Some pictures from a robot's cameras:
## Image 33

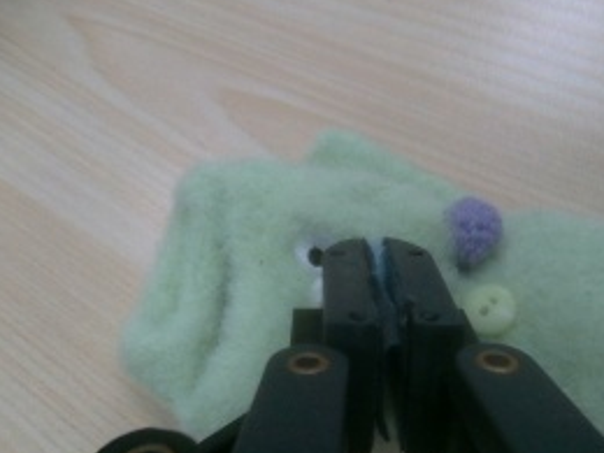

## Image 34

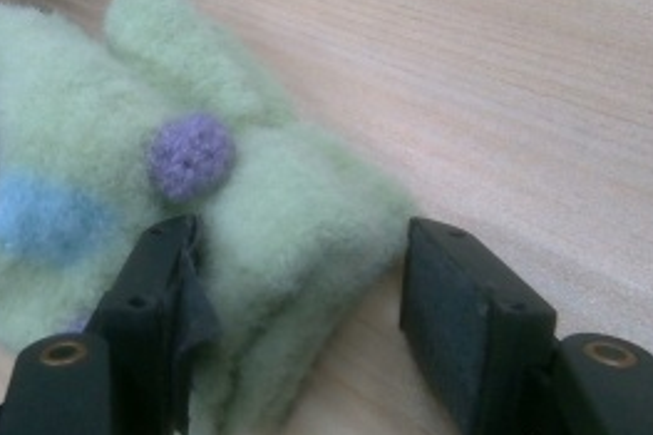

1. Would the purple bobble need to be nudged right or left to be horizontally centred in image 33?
left
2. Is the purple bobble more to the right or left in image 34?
left
